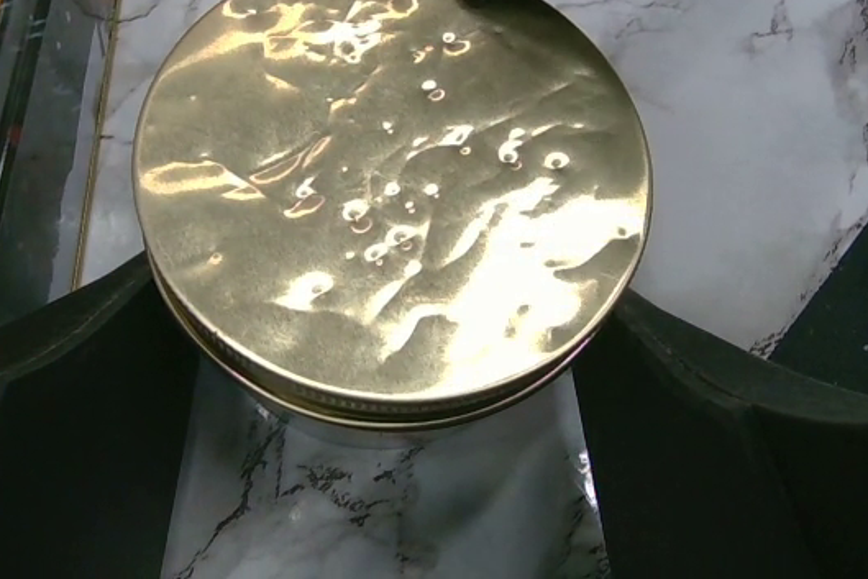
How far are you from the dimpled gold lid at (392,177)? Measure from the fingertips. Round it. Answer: approx. 5 centimetres
